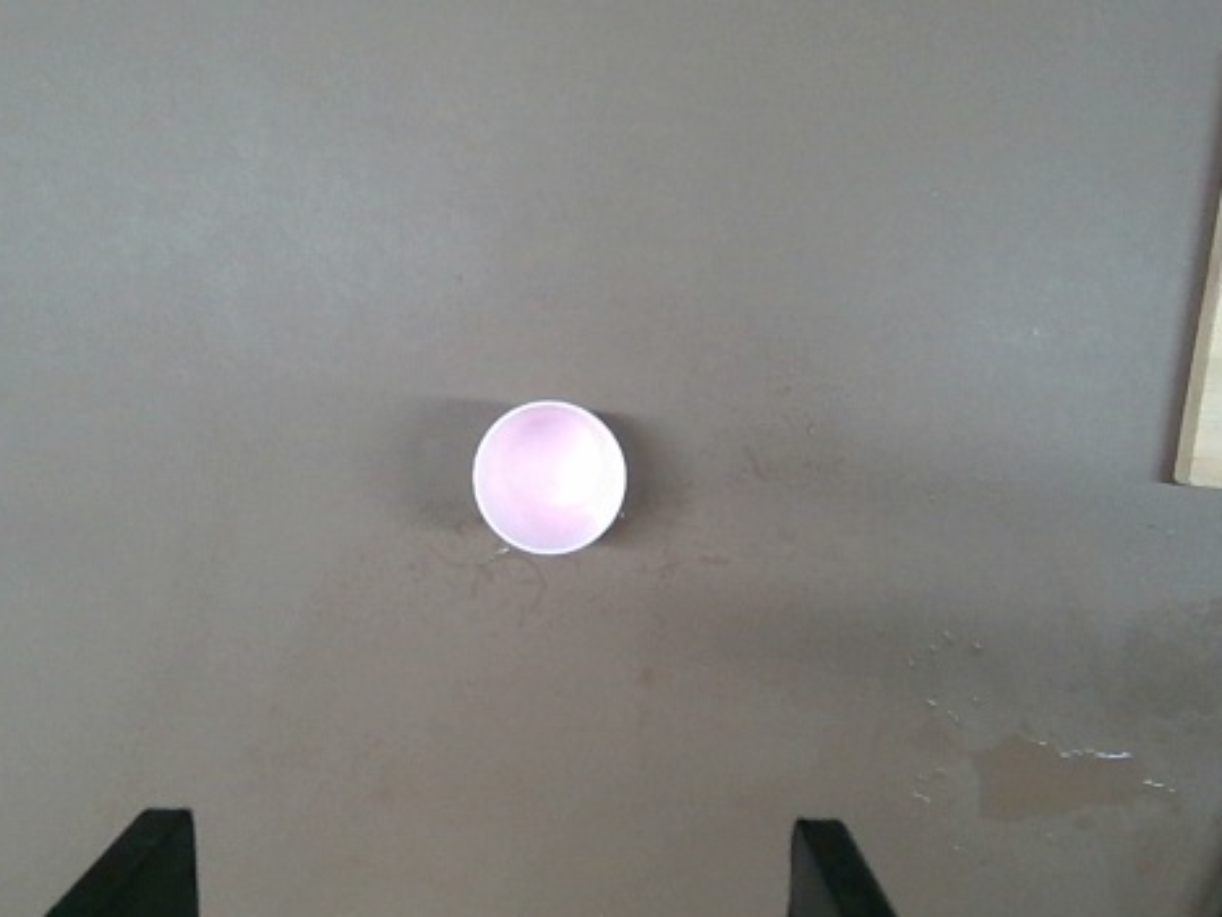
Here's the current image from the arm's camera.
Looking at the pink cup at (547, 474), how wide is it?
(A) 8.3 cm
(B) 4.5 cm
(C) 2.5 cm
A
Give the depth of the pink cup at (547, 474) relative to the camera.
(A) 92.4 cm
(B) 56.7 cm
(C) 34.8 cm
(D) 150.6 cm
B
